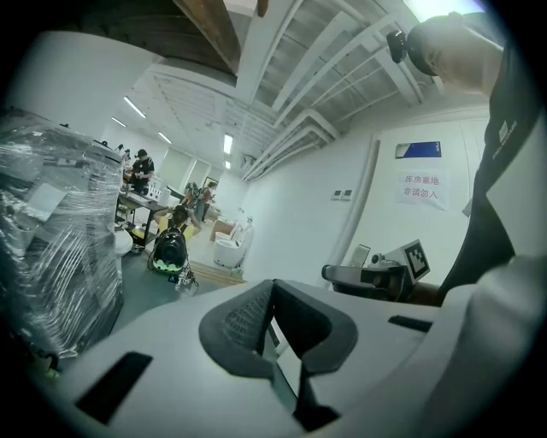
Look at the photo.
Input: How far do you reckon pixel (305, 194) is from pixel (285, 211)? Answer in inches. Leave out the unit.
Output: 18.3
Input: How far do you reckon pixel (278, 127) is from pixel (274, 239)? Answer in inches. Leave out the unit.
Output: 78.5
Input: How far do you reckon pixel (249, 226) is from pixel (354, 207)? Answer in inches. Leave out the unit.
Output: 99.0
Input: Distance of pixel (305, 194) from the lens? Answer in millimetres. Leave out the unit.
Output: 1611
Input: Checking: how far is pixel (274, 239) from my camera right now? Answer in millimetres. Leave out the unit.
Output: 1894
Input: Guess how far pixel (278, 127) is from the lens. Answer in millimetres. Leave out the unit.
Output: 2117
